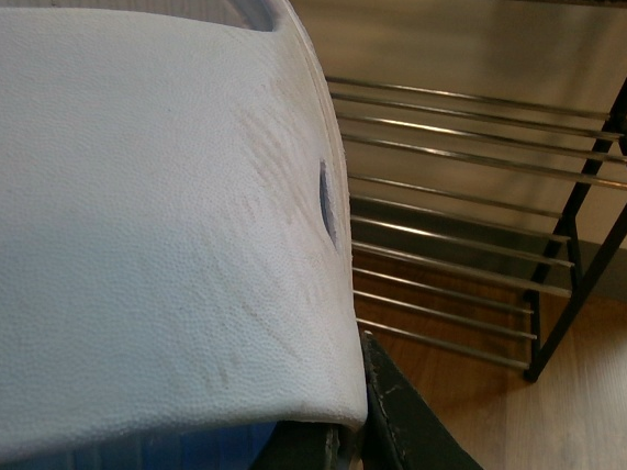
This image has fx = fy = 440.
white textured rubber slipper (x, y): (135, 199)
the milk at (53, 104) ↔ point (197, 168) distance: can't see any milk
